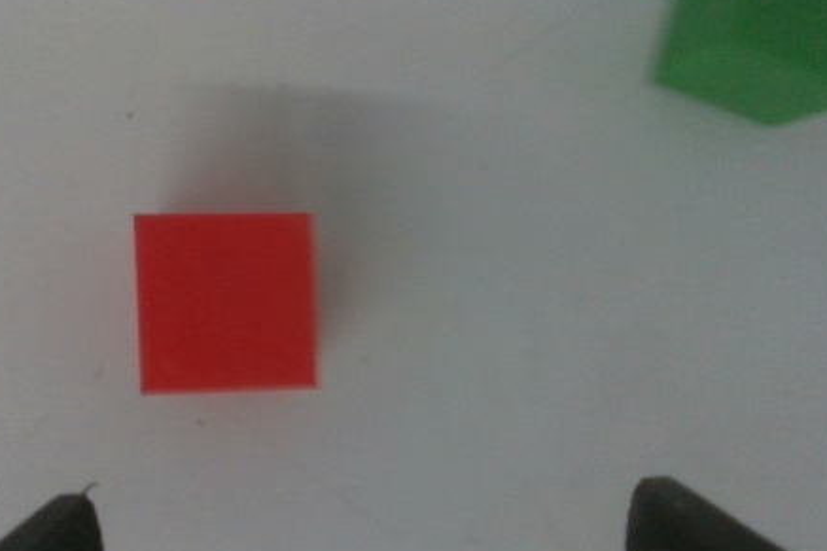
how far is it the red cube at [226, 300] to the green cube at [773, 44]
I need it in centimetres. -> roughly 18.2cm
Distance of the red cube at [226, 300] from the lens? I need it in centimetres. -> roughly 23.9cm
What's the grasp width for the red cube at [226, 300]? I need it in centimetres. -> roughly 5.0cm
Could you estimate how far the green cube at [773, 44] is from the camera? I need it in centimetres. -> roughly 26.1cm
